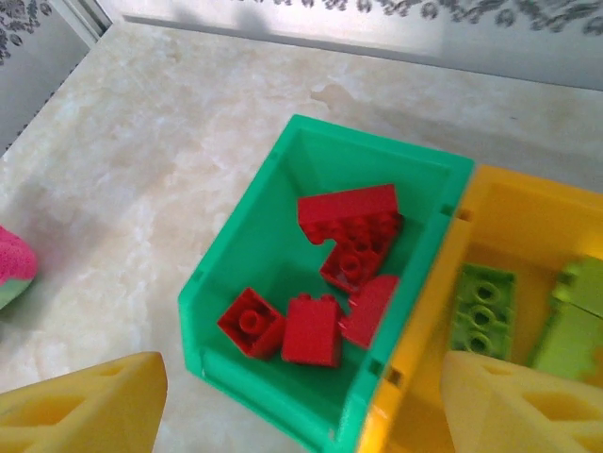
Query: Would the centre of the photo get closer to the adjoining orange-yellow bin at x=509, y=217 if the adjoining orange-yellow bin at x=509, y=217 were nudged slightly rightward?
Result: No.
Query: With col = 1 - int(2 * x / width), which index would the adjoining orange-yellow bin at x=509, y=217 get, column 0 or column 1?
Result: Column 0.
